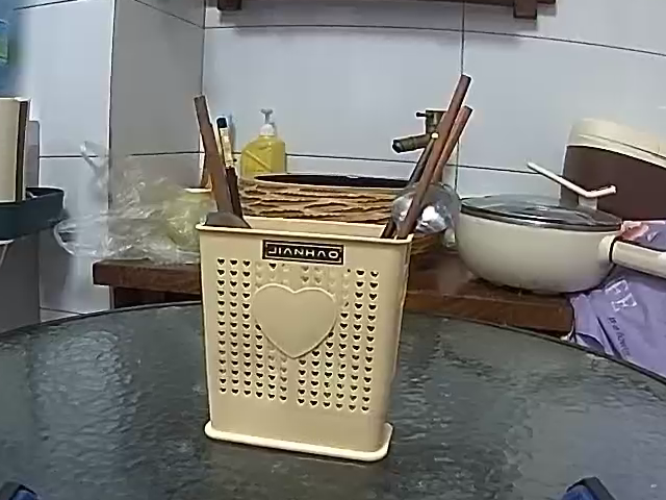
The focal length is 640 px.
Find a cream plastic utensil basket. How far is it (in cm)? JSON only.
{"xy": [302, 305], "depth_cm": 42.1}
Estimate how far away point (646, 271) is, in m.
0.848
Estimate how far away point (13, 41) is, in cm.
109.6
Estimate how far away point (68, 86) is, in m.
1.089
